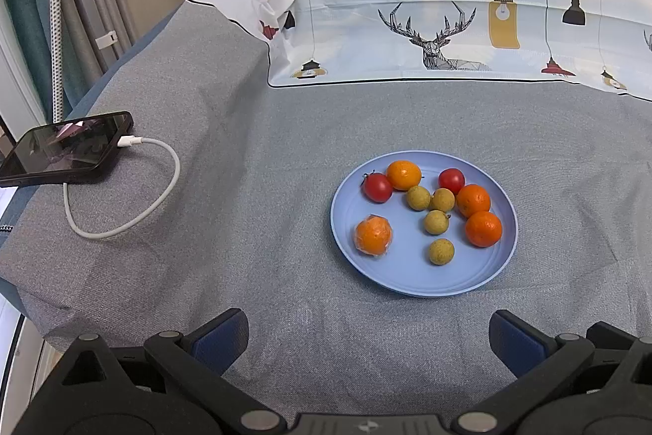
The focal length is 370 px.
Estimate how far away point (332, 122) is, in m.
0.503
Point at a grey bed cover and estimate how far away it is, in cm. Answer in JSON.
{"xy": [581, 199], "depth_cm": 40.5}
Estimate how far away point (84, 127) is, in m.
0.246
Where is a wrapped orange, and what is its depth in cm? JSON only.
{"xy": [373, 235], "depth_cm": 34.1}
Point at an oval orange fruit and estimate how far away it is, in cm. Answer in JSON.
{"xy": [405, 174], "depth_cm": 40.0}
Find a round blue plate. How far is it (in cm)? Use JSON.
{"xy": [417, 284], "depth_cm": 34.1}
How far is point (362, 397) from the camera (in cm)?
28.0
